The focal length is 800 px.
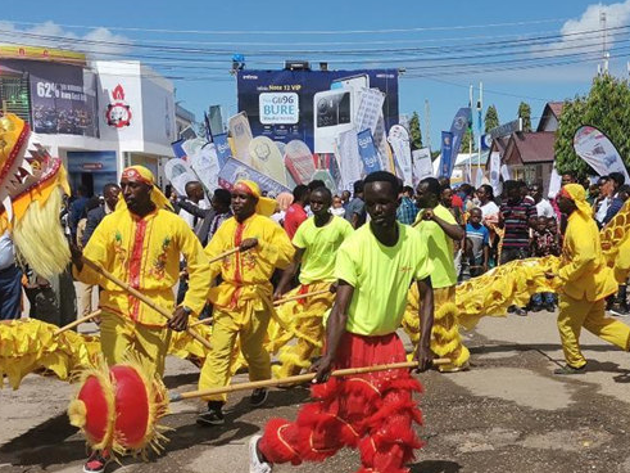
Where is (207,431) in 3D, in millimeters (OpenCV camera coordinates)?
(-826, 1494, 6099)

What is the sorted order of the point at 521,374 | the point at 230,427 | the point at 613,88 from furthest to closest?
the point at 613,88, the point at 521,374, the point at 230,427

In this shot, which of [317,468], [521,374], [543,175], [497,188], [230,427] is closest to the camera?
[317,468]

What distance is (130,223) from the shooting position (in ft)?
18.2

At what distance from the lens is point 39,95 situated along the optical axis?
41419 millimetres

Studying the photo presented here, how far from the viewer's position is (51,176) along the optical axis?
15.8 feet

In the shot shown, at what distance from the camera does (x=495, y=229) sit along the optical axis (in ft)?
42.9

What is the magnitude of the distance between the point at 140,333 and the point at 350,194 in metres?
13.1

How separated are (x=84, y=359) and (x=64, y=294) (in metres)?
4.01

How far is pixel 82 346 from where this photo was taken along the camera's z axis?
612cm

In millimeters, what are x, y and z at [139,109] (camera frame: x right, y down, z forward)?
(-10045, -7220, 46102)

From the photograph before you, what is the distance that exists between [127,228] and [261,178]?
10951 millimetres

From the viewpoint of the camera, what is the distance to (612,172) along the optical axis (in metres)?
11.8

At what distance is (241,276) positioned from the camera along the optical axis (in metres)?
6.38

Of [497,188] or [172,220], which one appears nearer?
[172,220]

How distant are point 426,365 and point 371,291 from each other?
498 mm

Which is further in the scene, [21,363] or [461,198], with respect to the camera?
[461,198]

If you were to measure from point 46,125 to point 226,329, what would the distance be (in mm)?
38441

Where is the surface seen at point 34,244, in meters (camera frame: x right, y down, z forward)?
(-1.61, 0.05, 4.63)

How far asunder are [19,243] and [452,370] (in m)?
4.66

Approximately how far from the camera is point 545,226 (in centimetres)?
1188

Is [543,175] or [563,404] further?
[543,175]

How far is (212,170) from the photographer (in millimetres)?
17378
